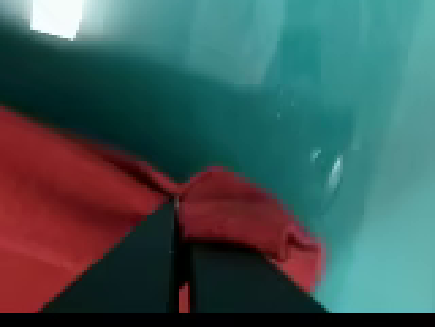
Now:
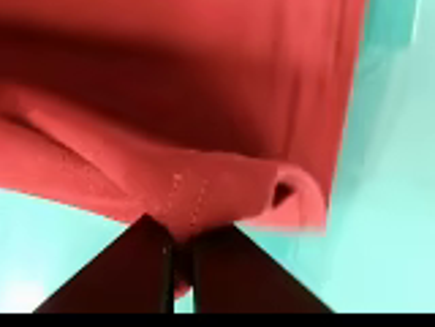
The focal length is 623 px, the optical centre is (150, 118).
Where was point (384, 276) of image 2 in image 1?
out of view
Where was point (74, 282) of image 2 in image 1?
on the gripper
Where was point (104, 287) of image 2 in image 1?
on the gripper
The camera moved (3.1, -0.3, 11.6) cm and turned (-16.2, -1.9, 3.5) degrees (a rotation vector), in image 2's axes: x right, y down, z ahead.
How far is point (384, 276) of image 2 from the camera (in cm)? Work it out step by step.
In image 1: out of view, so can't triangulate
Estimated depth ≈ 30.6 cm
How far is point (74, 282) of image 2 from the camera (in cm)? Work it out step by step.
In image 1: it moves with the camera, so can't triangulate
Estimated depth ≈ 11.7 cm
